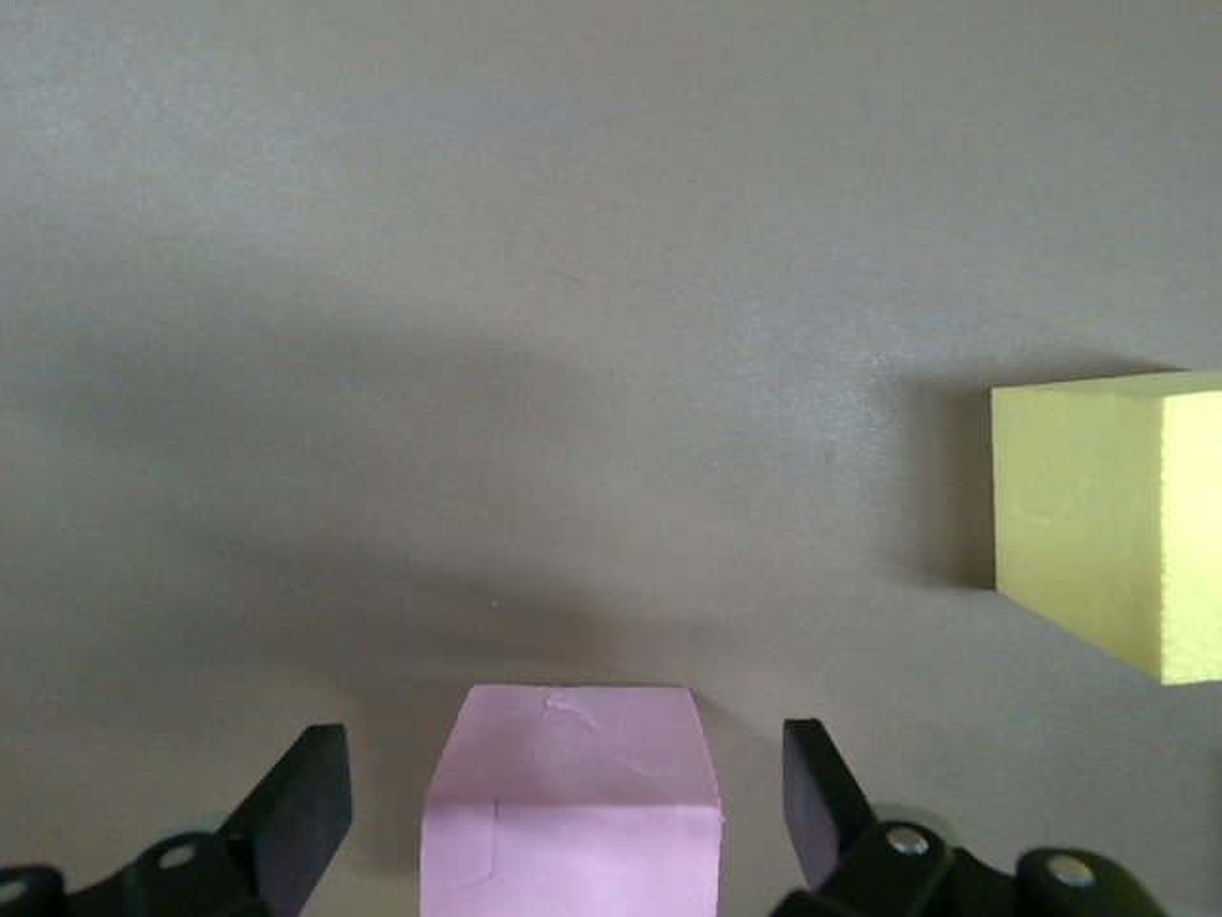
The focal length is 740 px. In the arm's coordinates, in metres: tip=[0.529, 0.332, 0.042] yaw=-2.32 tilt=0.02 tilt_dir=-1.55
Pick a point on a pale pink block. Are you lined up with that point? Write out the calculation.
Pale pink block: pixel (571, 812)
Spot straight below the gripper: (573, 655)
Gap right in the picture ≈ 0.002 m
Gap up in the picture ≈ -0.009 m
Picture right, in the arm's axes = (cos(yaw), sin(yaw)) = (cos(-2.32), sin(-2.32)) = (-0.681, -0.732)
Picture up, in the arm's axes = (-sin(yaw), cos(yaw)) = (0.732, -0.681)
Move = gap right · picture right + gap up · picture up = 0.002 · (-0.681, -0.732) + (-0.009) · (0.732, -0.681) = (-0.008, 0.005) m
New position = tip + move = (0.529, 0.332) + (-0.008, 0.005) = (0.521, 0.337) m
Distance to move = √((-0.008)² + 0.005²) = 0.009 m
Lined up (within 0.02 m)? 0.009 < 0.02, so yes
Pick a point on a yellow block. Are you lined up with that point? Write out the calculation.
Yellow block: pixel (1117, 516)
Spot straight below the gripper: (573, 655)
Gap right in the picture ≈ 0.121 m
Gap up in the picture ≈ 0.046 m
Picture right, in the arm's axes = (cos(yaw), sin(yaw)) = (cos(-2.32), sin(-2.32)) = (-0.681, -0.732)
Picture up, in the arm's axes = (-sin(yaw), cos(yaw)) = (0.732, -0.681)
Move = gap right · picture right + gap up · picture up = 0.121 · (-0.681, -0.732) + 0.046 · (0.732, -0.681) = (-0.049, -0.120) m
New position = tip + move = (0.529, 0.332) + (-0.049, -0.120) = (0.480, 0.212) m
Distance to move = √((-0.049)² + (-0.120)²) = 0.130 m
Lined up (within 0.02 m)? 0.130 ≥ 0.02, so no
